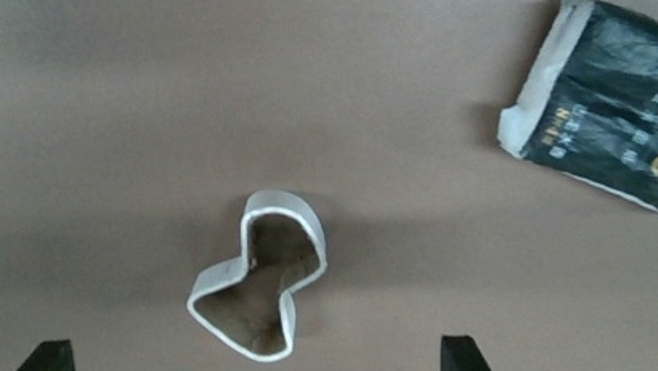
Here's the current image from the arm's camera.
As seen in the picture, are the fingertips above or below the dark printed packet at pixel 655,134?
Below.

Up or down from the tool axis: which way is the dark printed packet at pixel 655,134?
Up.

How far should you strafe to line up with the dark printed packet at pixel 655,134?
11.6 centimetres to the right.

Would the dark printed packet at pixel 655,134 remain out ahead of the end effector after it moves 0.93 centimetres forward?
Yes.

